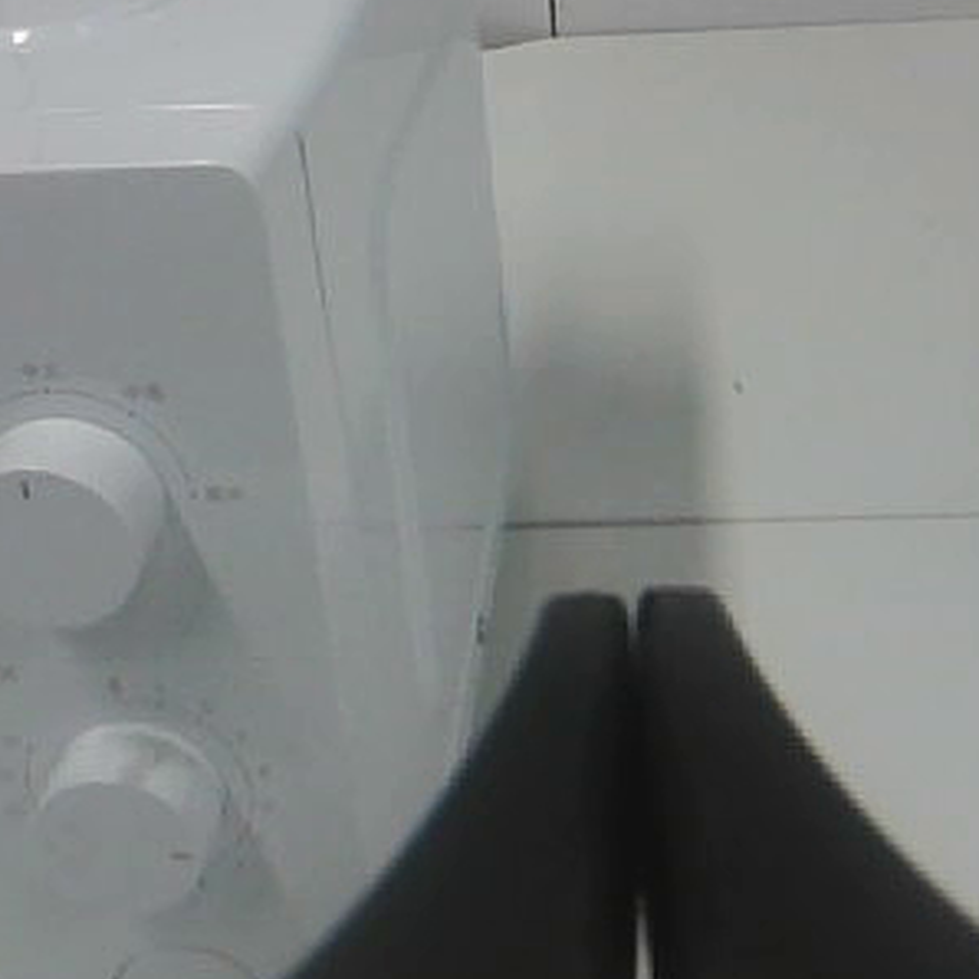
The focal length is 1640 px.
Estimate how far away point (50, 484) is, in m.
0.295
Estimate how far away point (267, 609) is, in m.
0.327
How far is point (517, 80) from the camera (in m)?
1.045
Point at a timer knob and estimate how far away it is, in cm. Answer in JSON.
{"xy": [64, 504], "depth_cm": 29.7}
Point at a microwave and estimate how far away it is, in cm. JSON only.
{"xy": [27, 333], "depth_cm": 29.8}
